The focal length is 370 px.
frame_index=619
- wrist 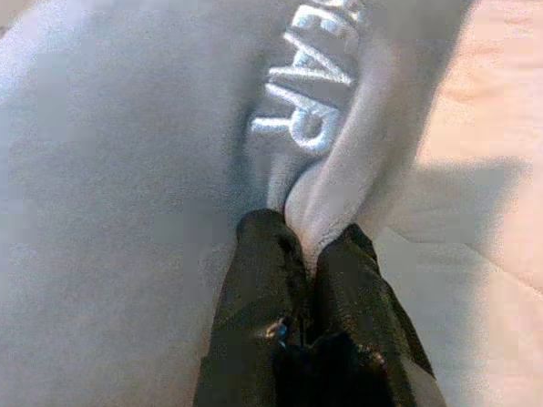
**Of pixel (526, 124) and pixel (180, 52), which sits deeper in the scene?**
Pixel (526, 124) is deeper.

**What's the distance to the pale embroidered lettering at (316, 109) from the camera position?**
Its depth is about 96 mm.

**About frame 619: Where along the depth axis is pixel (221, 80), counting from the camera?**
Somewhere near 102 mm.

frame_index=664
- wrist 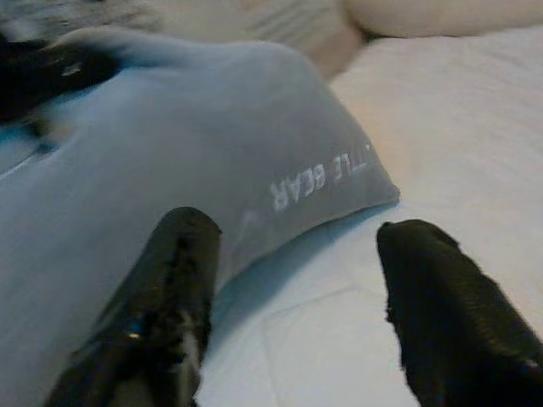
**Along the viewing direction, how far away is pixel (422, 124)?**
Depth: 572 mm.

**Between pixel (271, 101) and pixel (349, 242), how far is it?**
Just about 163 mm.

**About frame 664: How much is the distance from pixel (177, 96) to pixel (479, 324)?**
Straight line: 252 mm.

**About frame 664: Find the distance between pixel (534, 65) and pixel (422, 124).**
319 mm or so.

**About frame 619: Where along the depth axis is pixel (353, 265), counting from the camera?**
72 mm, roughly.

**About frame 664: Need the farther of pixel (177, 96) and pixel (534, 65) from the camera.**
Pixel (534, 65) lies farther out.

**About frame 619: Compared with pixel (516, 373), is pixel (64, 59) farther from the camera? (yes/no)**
no

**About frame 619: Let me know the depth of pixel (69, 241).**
The camera is 84 mm from pixel (69, 241).

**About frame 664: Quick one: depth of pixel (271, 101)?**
Approximately 313 mm.

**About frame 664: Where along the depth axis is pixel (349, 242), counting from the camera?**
It's about 378 mm away.

